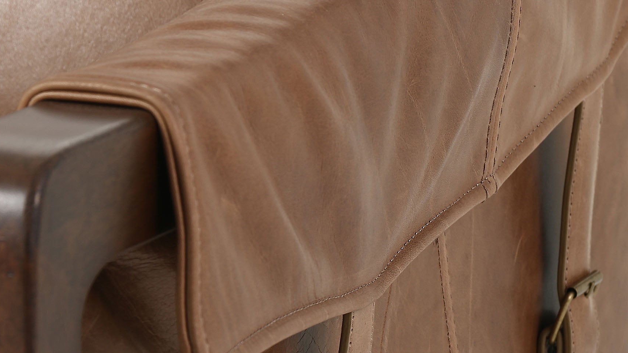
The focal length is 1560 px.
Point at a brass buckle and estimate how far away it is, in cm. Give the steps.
Position in the image: (572, 295)
Edges: (547, 342), (597, 271)
Size in pixels = √((597 - 547)² + (342 - 271)²) = 87 px
True size ≈ 4.6 cm
Distance = focal length · true size / size in pixels = 1560 · 4.6 / 87 = 82.5 cm
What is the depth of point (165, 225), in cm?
57.2
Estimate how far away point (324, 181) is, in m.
0.61
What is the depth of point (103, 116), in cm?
55.2
